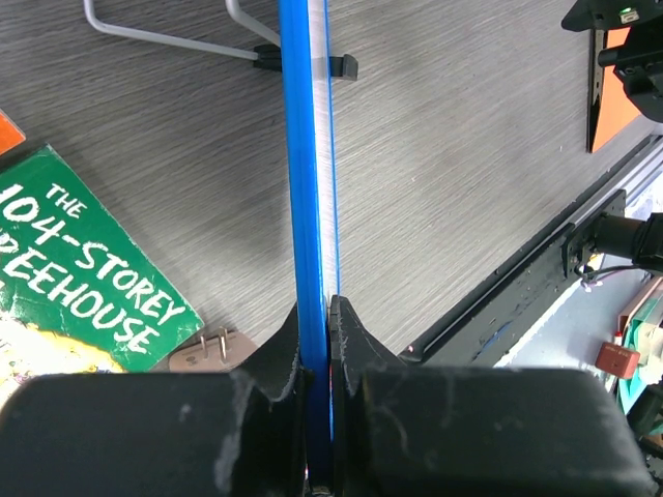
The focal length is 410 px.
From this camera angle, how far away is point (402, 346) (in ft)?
1.46

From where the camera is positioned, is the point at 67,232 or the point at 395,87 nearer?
the point at 67,232

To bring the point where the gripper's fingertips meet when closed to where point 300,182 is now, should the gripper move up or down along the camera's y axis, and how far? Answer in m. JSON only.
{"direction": "up", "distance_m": 0.032}

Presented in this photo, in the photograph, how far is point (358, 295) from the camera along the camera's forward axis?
15.09 inches

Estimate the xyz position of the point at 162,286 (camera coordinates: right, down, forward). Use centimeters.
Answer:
(-10.3, 2.1, 24.4)

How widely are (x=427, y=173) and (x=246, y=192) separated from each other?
0.628ft

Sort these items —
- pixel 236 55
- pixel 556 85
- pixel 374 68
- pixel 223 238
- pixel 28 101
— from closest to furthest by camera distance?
1. pixel 28 101
2. pixel 236 55
3. pixel 223 238
4. pixel 374 68
5. pixel 556 85

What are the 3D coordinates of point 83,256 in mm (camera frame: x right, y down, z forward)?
(-133, 3, 216)

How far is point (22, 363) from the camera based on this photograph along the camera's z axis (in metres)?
0.21

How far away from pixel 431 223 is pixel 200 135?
250 millimetres

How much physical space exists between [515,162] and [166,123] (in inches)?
15.79

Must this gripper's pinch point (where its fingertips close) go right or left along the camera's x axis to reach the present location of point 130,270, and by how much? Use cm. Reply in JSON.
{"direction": "left", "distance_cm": 11.3}

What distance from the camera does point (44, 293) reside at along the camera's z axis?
0.687 feet

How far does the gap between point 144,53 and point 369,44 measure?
171 mm

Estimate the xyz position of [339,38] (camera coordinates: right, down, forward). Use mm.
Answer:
(5, -159, 303)

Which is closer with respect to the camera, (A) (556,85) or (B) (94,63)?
(B) (94,63)

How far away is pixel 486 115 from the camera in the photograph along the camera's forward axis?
16.90 inches

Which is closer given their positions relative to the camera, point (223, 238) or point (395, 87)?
point (223, 238)

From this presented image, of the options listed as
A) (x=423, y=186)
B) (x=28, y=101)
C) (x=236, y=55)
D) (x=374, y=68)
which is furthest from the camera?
(x=423, y=186)

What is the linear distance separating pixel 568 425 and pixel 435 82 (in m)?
0.39

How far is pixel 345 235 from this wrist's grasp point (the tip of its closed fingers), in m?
0.21

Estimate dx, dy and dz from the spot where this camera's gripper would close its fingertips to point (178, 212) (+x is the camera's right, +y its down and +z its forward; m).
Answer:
(-0.097, -0.043, 0.116)

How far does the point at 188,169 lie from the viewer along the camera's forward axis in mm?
262

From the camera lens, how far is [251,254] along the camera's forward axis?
304mm

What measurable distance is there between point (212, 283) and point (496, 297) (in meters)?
0.39

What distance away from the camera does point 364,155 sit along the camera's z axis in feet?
1.13

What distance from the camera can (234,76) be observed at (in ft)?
0.87
